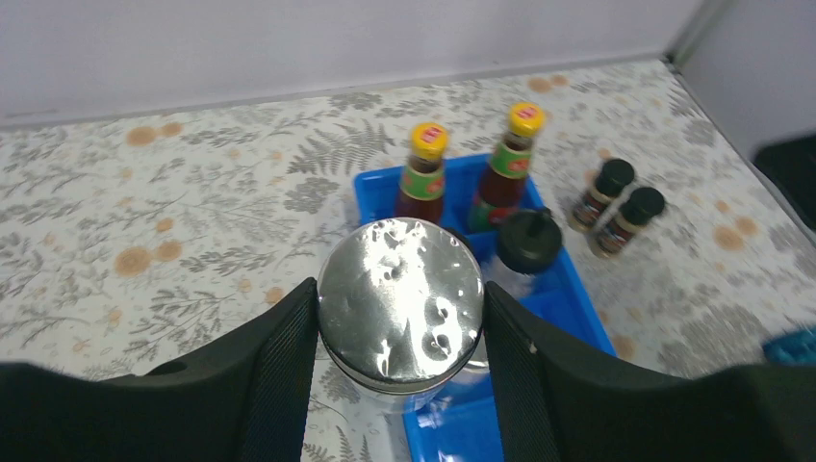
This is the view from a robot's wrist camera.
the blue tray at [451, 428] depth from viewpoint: 40.5 cm.
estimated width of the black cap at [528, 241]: 6.2 cm.
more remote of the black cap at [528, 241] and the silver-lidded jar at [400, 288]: The black cap.
